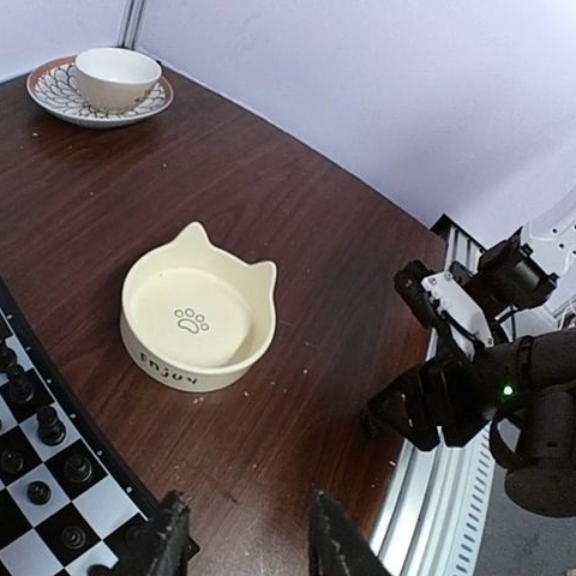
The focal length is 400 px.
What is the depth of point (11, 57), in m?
0.48
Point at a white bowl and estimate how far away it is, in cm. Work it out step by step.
Position in the image: (199, 306)
Opposite edges: (127, 274), (266, 348)
Apparent size = sqrt((266 - 127)^2 + (348 - 274)^2) = 157 px
Real size: about 12.5 cm
Distance from the camera = focal length * real size / apparent size = 400 * 12.5 / 157 = 31.8 cm
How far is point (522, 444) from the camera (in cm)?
17.8
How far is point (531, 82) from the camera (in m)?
0.44
